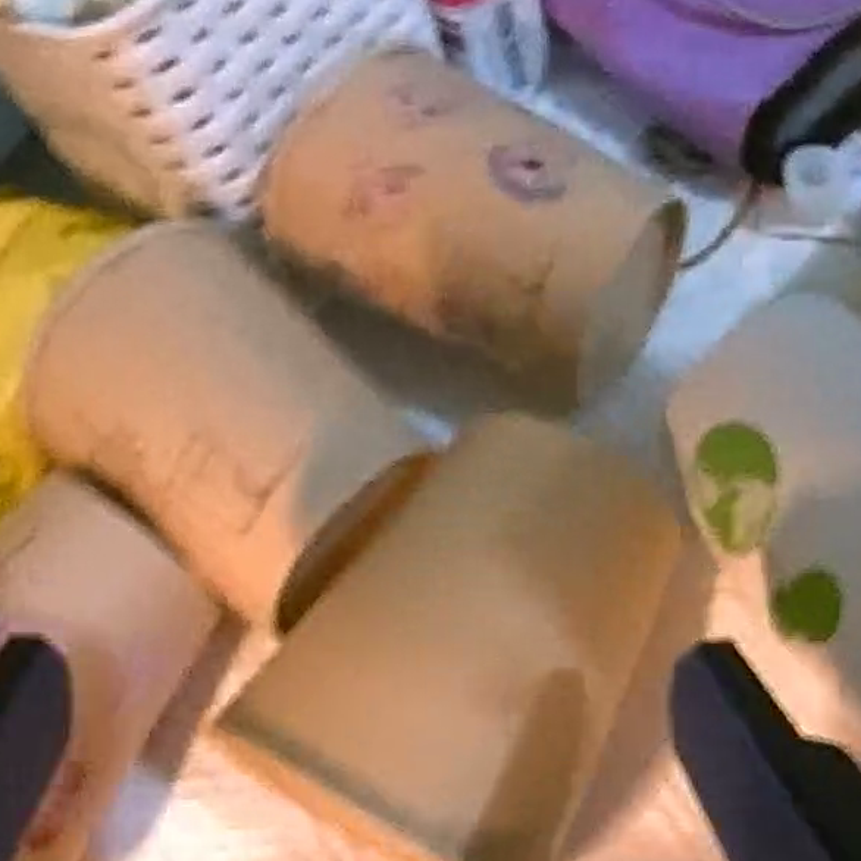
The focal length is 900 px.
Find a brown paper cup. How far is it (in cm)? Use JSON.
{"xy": [454, 207], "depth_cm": 19.0}
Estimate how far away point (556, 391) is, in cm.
20.7
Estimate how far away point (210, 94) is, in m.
0.195
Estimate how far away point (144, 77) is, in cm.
18.4
